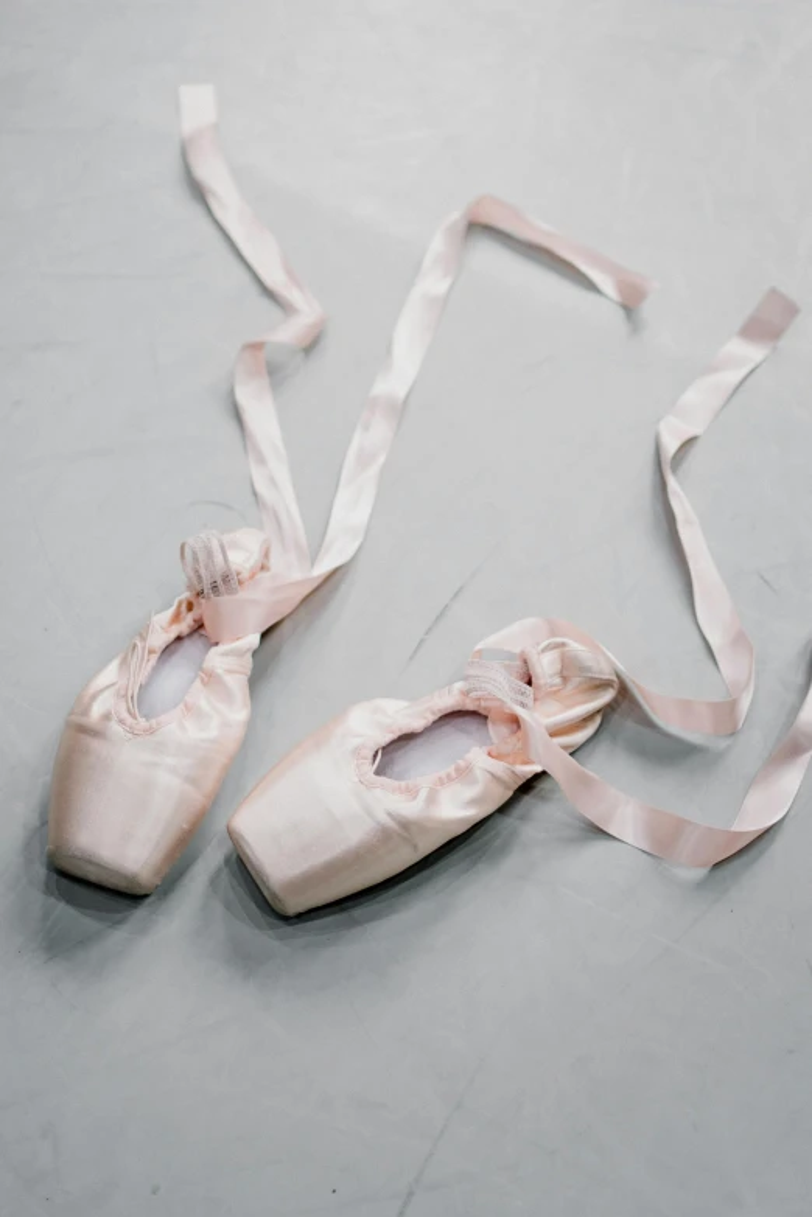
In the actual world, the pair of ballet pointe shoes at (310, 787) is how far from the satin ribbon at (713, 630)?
About 8.4 inches
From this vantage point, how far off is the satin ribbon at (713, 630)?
About 35.8 inches
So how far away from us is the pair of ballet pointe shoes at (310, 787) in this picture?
About 32.4 inches
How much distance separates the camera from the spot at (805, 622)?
About 36.1 inches
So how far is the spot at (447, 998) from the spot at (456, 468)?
About 10.8 inches
